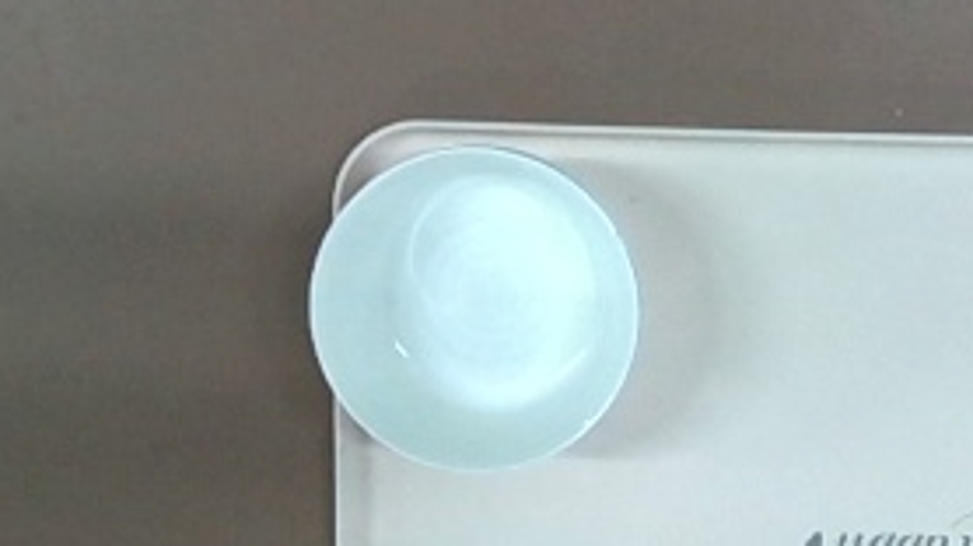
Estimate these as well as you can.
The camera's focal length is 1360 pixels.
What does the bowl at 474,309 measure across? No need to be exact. 12 cm
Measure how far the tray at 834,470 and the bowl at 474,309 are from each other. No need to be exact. 16 cm
